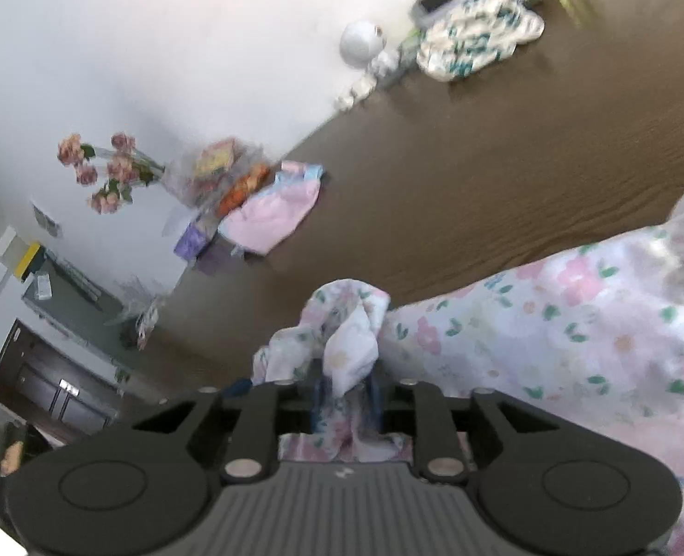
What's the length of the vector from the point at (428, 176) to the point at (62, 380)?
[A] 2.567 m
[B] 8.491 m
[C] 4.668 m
C

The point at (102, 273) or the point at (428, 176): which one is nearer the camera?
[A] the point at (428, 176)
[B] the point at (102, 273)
A

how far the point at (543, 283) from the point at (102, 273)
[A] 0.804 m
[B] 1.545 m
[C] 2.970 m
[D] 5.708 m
C

